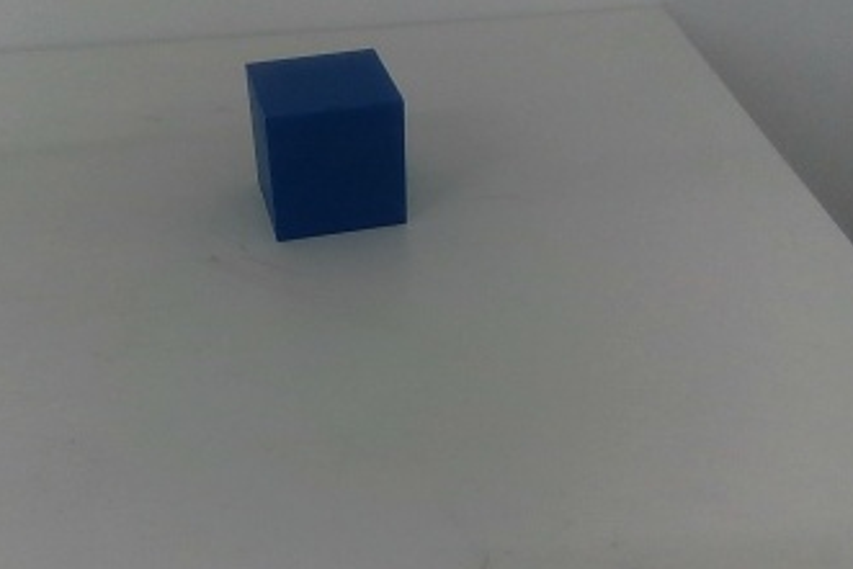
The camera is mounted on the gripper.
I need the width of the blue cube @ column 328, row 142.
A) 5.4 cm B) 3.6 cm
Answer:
A) 5.4 cm
